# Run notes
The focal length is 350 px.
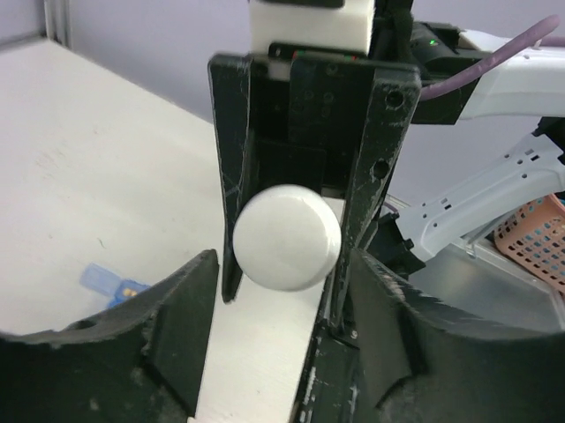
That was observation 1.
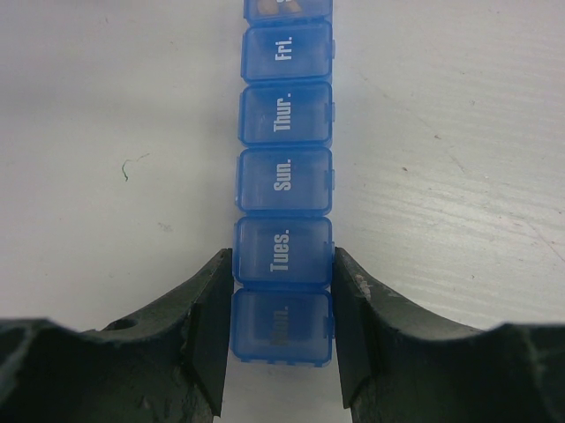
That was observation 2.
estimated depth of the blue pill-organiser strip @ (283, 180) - 0.142 meters
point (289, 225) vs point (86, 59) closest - point (289, 225)
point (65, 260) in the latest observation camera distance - 0.175 meters
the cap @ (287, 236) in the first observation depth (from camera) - 0.135 meters
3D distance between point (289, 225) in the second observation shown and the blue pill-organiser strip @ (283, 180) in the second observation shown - 0.019 meters
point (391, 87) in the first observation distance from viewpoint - 0.149 meters
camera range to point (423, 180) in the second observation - 0.154 meters
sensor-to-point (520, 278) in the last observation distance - 0.142 meters
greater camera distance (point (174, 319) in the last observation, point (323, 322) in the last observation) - point (323, 322) in the last observation
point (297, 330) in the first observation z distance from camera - 0.473 meters
